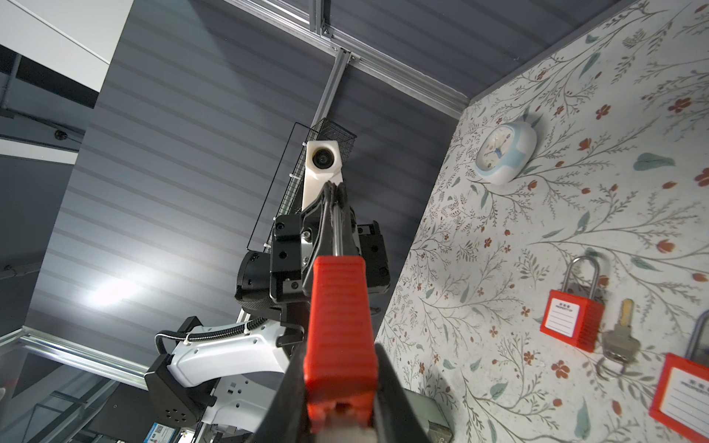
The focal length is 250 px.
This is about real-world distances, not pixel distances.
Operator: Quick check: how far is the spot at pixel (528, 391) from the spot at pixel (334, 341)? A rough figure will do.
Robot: It comes to 33 centimetres.
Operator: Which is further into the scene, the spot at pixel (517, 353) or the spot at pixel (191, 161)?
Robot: That's the spot at pixel (191, 161).
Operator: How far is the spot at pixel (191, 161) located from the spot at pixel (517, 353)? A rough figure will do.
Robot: Roughly 79 centimetres.
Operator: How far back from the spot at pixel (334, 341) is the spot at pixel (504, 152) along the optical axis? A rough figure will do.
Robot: About 33 centimetres.
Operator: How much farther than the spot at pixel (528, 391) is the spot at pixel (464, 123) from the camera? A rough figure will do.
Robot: The spot at pixel (464, 123) sits 38 centimetres further back.
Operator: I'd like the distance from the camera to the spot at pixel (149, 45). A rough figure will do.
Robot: Roughly 66 centimetres from the viewpoint.
